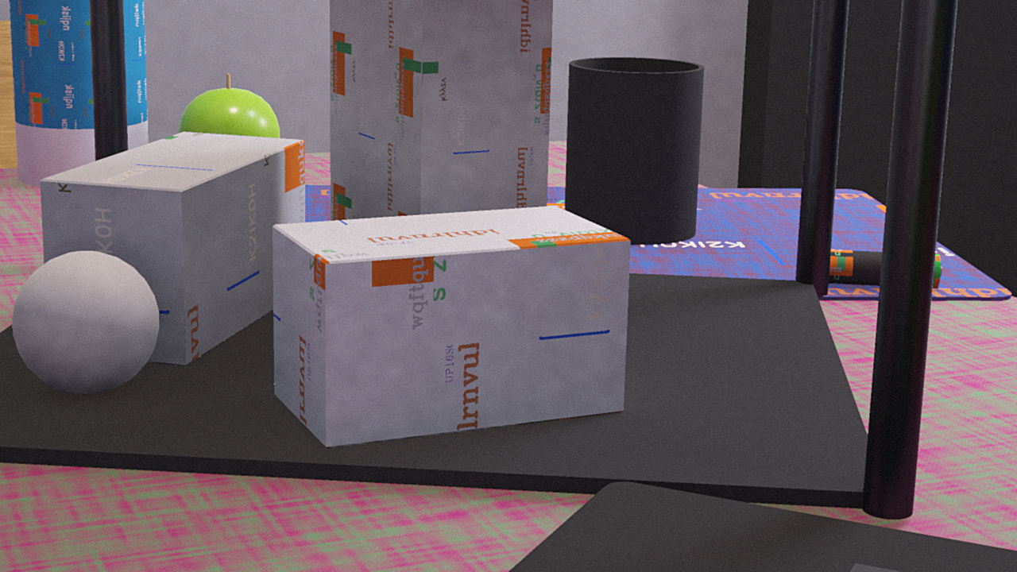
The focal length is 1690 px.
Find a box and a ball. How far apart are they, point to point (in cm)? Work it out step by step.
Box: at (448, 322), depth ≈ 62.6 cm
Ball: at (85, 322), depth ≈ 64.3 cm
Gap across the image ≈ 13.9 cm
Depth gap = 64.3 - 62.6 = 1.7 cm
Total distance = √(gap across the image² + depth gap²) = √(13.9² + 1.7²) = 14.0 cm
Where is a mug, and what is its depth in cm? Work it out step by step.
Location: (635, 146)
Edges: (566, 148), (699, 153)
Apparent size = √((699 - 566)² + (153 - 148)²) = 133 px
Physical size ≈ 7.9 cm
Depth = focal length × physical size / apparent size = 1690 × 7.9 / 133 = 100.4 cm
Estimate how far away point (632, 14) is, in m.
3.70
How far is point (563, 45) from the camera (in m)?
3.77
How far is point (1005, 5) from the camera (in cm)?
318.5
